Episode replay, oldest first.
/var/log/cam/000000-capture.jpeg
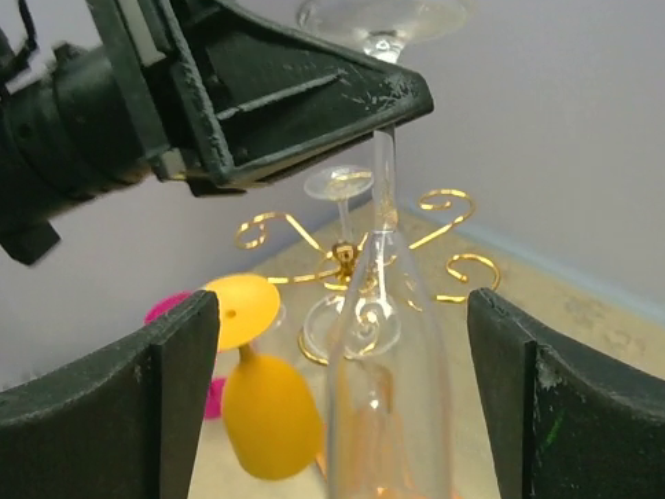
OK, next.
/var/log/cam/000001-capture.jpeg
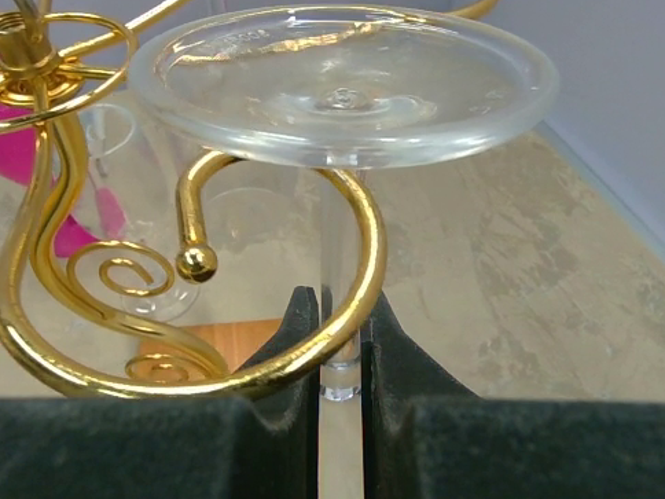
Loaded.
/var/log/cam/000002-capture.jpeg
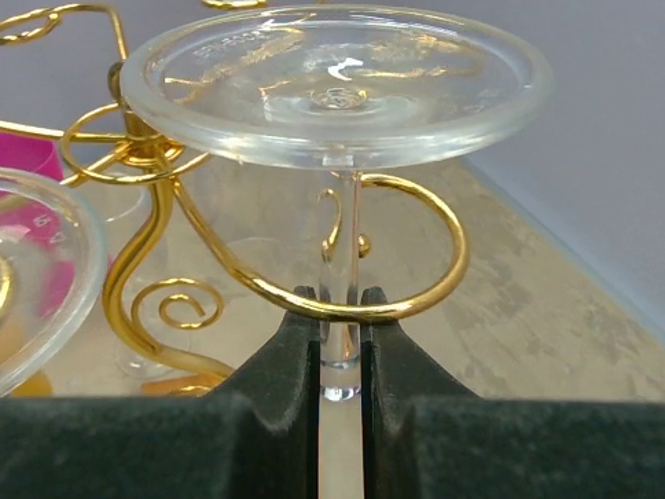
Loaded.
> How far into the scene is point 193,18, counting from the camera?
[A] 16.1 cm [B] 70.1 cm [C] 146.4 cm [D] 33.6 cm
B
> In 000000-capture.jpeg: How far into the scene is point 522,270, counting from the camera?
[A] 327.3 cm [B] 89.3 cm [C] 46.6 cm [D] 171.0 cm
B
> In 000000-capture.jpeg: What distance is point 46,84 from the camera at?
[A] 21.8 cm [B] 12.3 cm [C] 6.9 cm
A
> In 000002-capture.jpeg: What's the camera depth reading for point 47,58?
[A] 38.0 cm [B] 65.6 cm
B
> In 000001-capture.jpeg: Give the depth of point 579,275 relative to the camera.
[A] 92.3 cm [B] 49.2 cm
B
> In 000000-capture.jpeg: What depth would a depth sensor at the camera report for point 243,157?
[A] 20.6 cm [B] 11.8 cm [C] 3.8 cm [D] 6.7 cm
A
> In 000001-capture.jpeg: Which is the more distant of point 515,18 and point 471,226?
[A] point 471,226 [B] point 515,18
B
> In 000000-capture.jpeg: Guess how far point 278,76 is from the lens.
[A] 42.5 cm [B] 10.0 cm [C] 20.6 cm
C
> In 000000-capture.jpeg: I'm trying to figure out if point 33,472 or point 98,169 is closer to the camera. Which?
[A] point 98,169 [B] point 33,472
B
